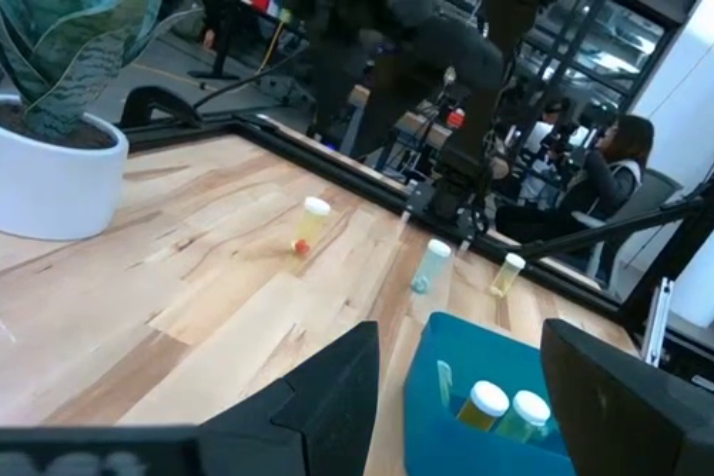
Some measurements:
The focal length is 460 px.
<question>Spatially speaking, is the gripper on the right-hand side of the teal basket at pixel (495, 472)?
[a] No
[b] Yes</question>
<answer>a</answer>
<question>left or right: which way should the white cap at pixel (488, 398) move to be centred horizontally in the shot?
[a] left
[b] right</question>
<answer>a</answer>
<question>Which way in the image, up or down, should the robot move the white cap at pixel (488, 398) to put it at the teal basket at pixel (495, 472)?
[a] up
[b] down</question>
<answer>b</answer>
